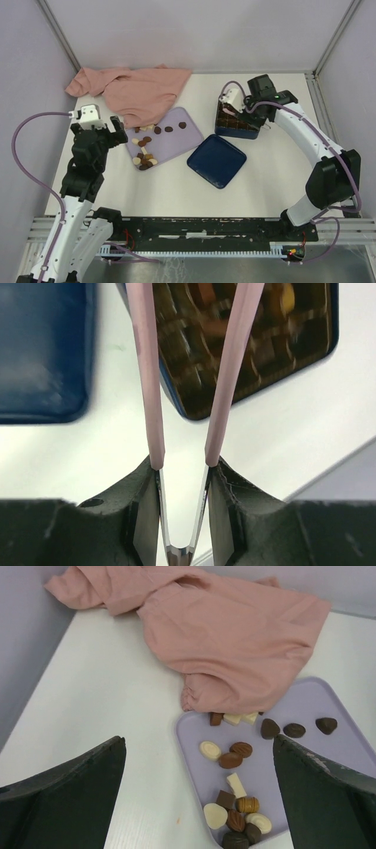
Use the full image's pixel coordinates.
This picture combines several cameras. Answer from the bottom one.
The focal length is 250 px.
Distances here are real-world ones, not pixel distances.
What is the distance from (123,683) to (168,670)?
0.086 meters

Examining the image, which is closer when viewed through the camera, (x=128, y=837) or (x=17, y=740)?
(x=128, y=837)

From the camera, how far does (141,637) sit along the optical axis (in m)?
0.509

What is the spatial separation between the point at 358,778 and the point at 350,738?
1.354 ft

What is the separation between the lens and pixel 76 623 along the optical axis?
52.0cm

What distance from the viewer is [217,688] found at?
0.396 meters

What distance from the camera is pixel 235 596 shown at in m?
0.518

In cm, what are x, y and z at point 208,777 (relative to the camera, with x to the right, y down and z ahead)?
(3.2, 10.7, 38.3)

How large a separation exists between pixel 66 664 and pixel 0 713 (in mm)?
131

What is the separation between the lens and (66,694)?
0.445 meters

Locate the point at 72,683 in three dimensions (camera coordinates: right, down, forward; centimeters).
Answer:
(-20.2, -4.2, 45.5)

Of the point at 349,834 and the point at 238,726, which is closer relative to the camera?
the point at 349,834

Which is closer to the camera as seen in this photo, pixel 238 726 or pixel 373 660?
pixel 238 726

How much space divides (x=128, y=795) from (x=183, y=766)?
9.0 cm

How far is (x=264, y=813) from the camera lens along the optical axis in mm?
363

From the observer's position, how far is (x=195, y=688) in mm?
402

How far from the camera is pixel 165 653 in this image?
0.427 metres
